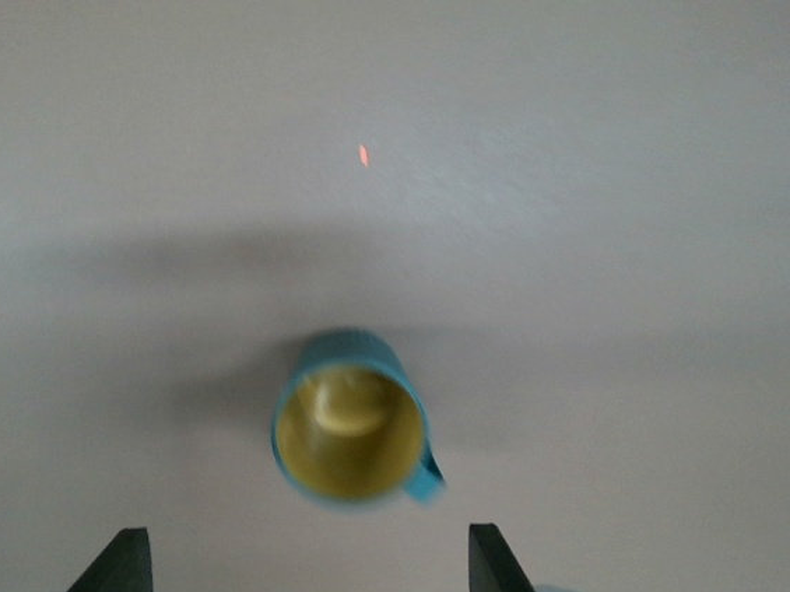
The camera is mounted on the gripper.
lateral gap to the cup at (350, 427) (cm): right: 1.6
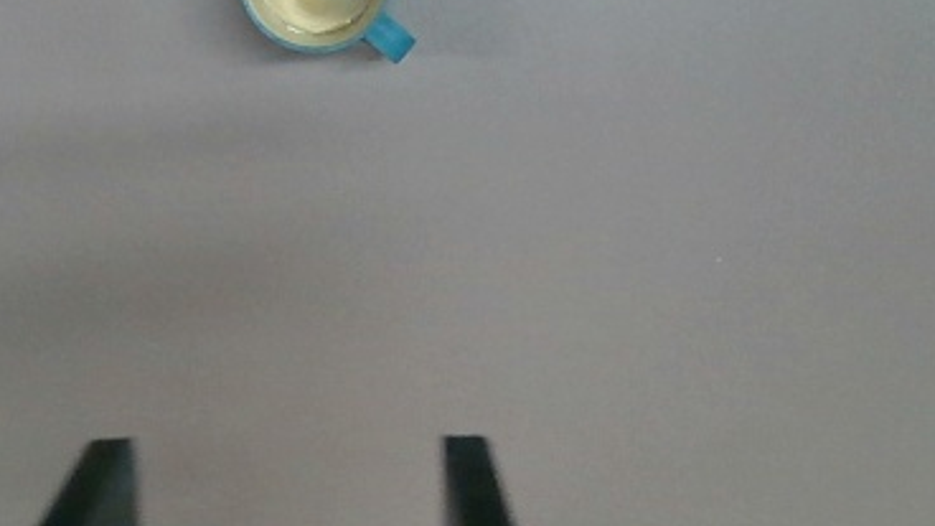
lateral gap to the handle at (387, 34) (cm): right: 3.6
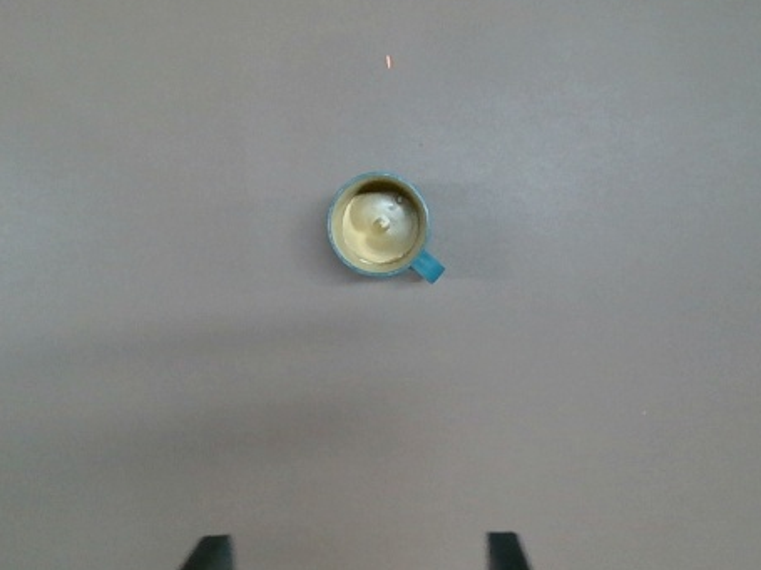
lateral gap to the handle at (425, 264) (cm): right: 3.6
